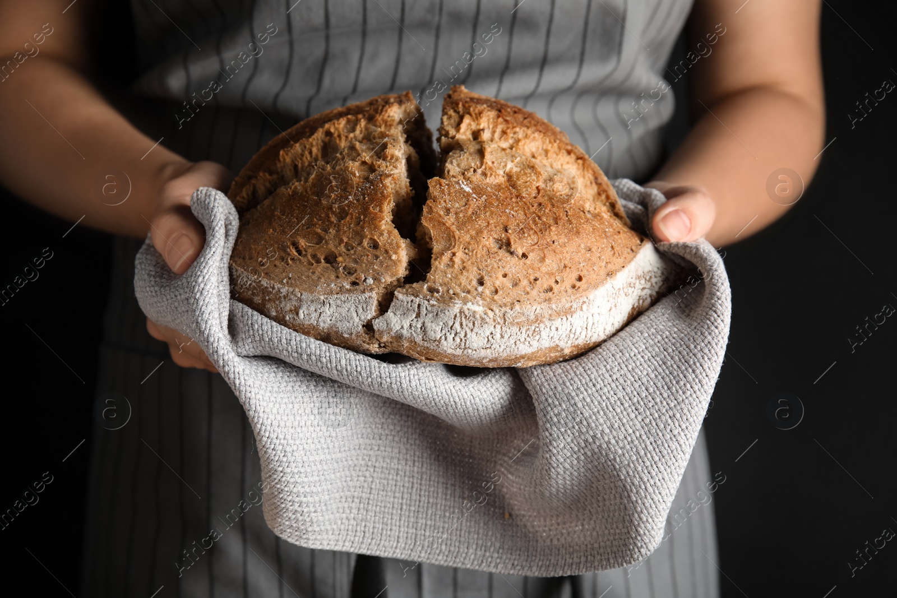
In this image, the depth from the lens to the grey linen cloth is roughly forty-one centimetres.
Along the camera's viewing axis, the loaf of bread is thirty-eight centimetres out.
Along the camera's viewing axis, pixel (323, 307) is thirty-nine centimetres out.
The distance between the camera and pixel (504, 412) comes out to forty-one centimetres.
